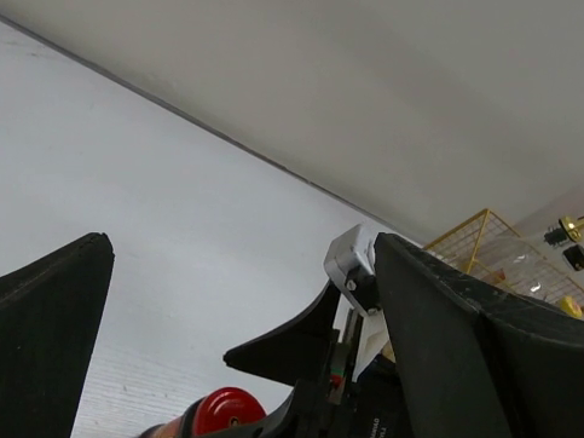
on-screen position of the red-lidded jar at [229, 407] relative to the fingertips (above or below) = below
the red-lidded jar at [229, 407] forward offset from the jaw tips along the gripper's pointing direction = 1.5 centimetres
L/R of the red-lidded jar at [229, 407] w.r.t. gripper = left
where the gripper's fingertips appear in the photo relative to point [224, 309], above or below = above
